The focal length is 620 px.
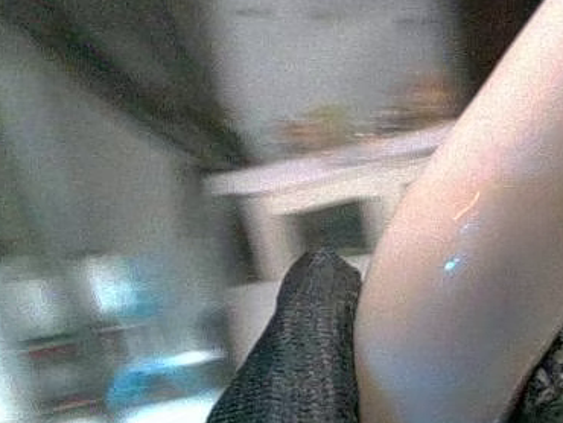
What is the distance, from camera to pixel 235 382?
6.6 centimetres

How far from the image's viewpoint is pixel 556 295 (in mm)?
60

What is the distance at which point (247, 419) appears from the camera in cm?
5.9

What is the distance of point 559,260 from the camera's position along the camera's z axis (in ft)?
0.193

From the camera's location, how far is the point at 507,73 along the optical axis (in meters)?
0.063

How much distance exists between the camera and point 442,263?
0.062 m

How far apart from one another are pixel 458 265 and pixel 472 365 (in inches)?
0.43

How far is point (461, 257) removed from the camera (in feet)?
0.200

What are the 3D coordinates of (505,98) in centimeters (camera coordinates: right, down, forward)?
(2.3, -1.2, 6.1)

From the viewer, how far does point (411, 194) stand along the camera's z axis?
0.069 metres

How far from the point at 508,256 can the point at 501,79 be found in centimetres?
1.9

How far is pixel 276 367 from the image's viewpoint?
6.3cm

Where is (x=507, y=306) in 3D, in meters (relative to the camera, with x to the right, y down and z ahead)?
(0.023, 0.010, 0.060)

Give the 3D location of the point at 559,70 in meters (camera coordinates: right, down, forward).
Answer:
(0.027, -0.014, 0.058)
